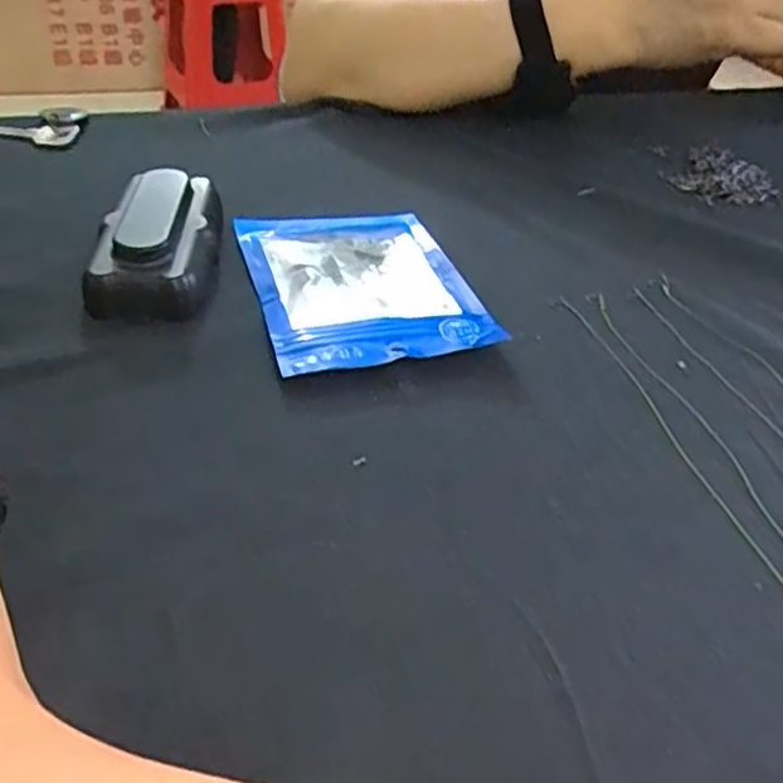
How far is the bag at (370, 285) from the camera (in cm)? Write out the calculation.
Opposite edges: (276, 363), (509, 334)
Real size ≈ 11.2 cm
Size in the image = √((509 − 276)² + (363 − 334)²) = 235 px
Focal length ≈ 760 px
Distance = focal length × real size / size in the image = 760 × 11.2 / 235 = 36.2 cm
